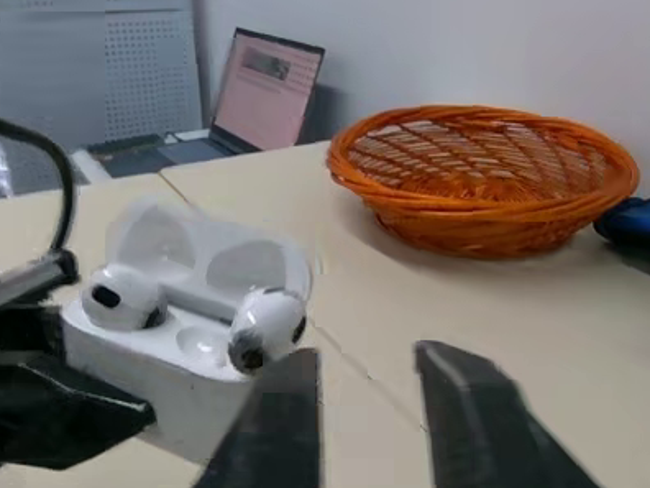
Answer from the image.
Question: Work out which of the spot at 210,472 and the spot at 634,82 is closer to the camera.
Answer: the spot at 210,472

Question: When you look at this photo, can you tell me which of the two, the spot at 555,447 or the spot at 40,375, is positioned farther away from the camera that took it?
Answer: the spot at 40,375

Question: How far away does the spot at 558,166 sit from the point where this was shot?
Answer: 689 mm

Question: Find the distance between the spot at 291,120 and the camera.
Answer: 1087 mm

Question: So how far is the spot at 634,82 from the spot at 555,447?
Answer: 679 mm

